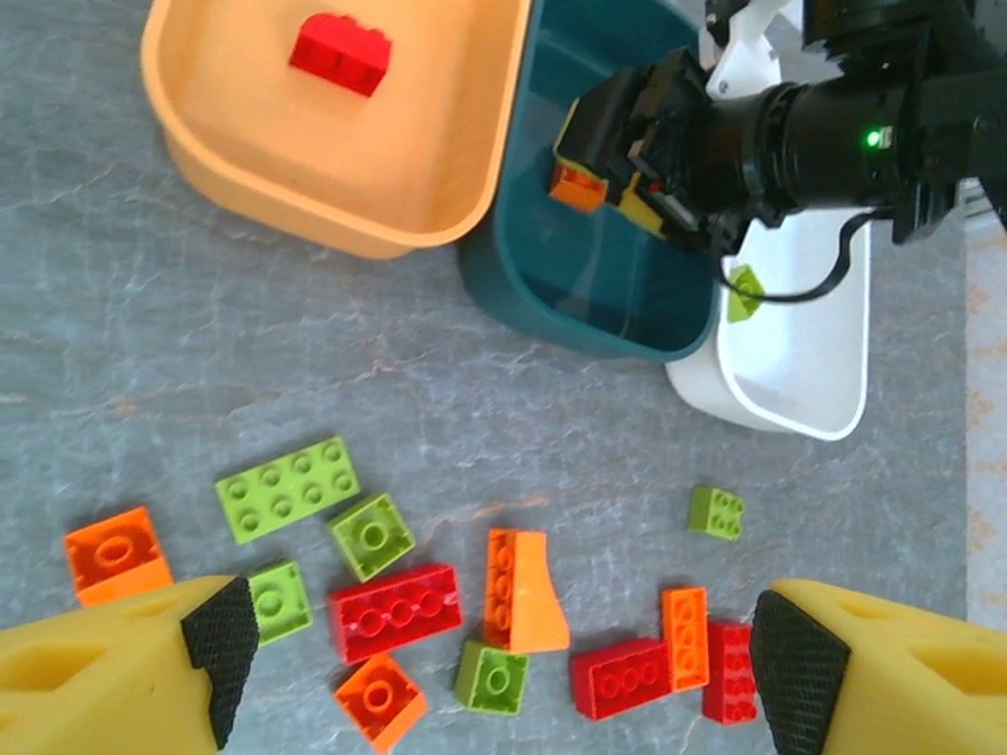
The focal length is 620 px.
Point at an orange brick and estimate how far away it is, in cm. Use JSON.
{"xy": [683, 604], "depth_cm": 41.5}
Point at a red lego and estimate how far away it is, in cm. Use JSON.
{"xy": [394, 612], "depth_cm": 31.3}
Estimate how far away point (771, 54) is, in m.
0.34
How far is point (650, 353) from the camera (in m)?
0.36
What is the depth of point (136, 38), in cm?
30.3
